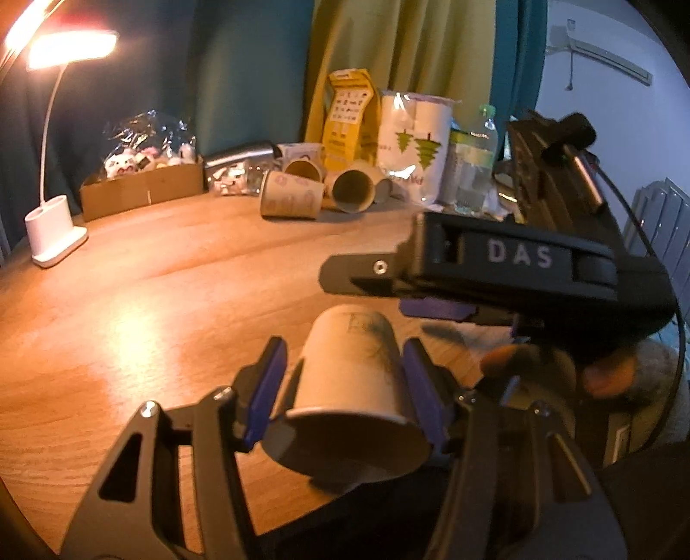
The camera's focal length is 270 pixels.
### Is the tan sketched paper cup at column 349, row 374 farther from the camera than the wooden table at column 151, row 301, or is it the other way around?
The more distant is the wooden table.

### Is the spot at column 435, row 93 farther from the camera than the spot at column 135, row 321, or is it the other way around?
The more distant is the spot at column 435, row 93.

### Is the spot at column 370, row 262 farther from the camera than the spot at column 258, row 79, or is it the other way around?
The more distant is the spot at column 258, row 79.

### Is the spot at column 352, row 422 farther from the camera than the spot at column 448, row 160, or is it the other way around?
The more distant is the spot at column 448, row 160.

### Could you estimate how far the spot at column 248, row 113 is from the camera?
I'd say 468mm.

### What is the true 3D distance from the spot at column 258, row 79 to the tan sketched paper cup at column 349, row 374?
Roughly 597mm.

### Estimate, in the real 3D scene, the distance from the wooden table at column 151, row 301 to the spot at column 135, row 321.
Close to 28mm.

